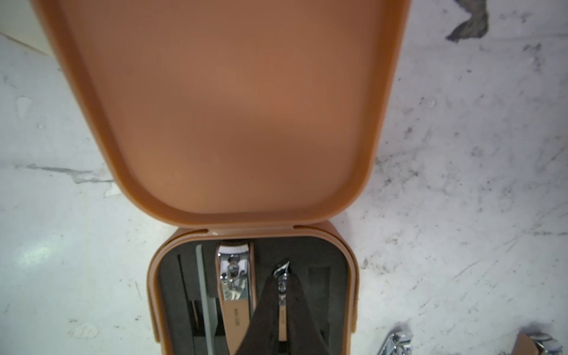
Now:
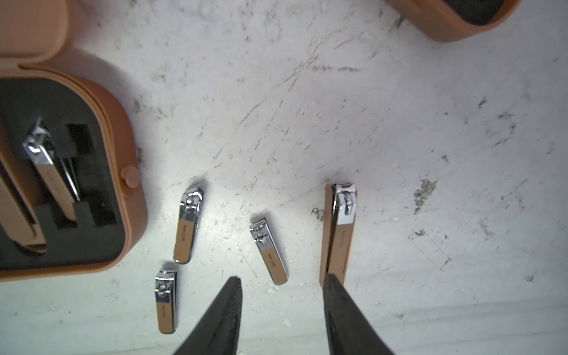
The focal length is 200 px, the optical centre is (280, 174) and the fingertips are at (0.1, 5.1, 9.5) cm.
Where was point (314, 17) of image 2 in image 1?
[547, 191]
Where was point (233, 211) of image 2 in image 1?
[424, 352]
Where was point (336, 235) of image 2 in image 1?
out of view
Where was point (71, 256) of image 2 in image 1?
out of view
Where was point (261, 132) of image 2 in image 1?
[470, 286]
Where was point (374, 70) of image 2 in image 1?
out of view
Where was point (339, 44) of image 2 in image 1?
[564, 213]
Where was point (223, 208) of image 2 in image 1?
[416, 350]
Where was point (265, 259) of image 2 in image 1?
out of view
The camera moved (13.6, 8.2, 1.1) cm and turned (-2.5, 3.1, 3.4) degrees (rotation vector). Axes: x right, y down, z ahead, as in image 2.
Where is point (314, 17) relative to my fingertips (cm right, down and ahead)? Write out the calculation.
Match in image 1: (547, 191)
Lens distortion: small
Corrected for the turn = (547, 191) rotated by (2.5, -3.1, -3.4) degrees = (519, 167)
Parallax in x = 519 - 314 = 205 px
Pixels from centre = 519 - 280 = 239 px
Depth = (focal length * move right - pixels from centre * move ahead) / parallax = (200 * 13.6 - 239 * 1.1) / 205 = (2720 - 262.9) / 205 = 2457.1 / 205 = 12.0 cm
Right of the camera ~ 2.1 cm
Down from the camera ~ -8.8 cm
Offset = (right, down, depth) - fingertips = (2.1, -8.8, 12.0) - (0.1, 5.1, 9.5) = (2.0, -13.9, 2.5) cm
Between the fingers? no
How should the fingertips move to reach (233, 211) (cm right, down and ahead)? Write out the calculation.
Match in image 1: (424, 352)
Lens distortion: small
Corrected for the turn = (424, 352) rotated by (2.5, -3.1, -3.4) degrees = (413, 323)
Parallax in x = 413 - 233 = 180 px
Pixels from centre = 413 - 280 = 133 px
Depth = (focal length * move right - pixels from centre * move ahead) / parallax = (200 * 13.6 - 133 * 1.1) / 180 = (2720 - 146.3) / 180 = 2573.7 / 180 = 14.3 cm
Right of the camera ~ -3.4 cm
Down from the camera ~ 2.5 cm
Offset = (right, down, depth) - fingertips = (-3.4, 2.5, 14.3) - (0.1, 5.1, 9.5) = (-3.5, -2.6, 4.8) cm
Between the fingers? no
